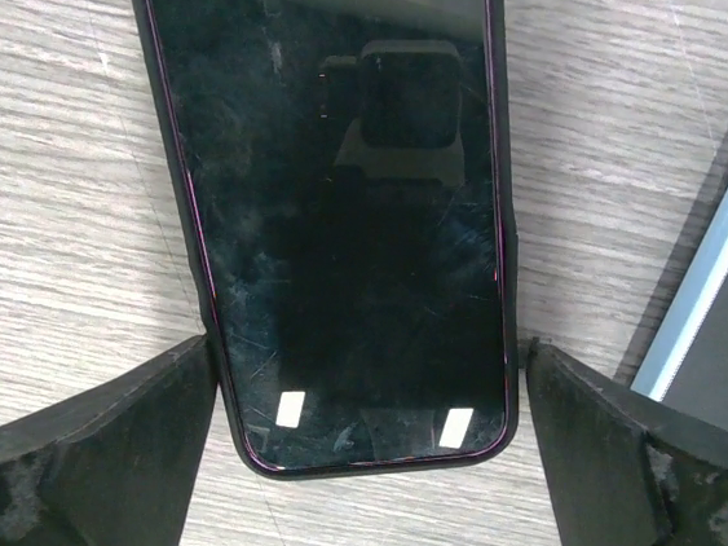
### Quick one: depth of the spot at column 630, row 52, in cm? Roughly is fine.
13 centimetres.

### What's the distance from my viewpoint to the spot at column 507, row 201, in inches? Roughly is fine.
5 inches.

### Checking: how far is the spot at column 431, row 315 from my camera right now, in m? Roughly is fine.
0.14 metres.

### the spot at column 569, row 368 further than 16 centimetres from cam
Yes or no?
No.

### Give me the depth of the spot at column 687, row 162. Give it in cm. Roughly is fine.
13 centimetres.

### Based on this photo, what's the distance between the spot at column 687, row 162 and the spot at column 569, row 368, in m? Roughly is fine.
0.06 metres.

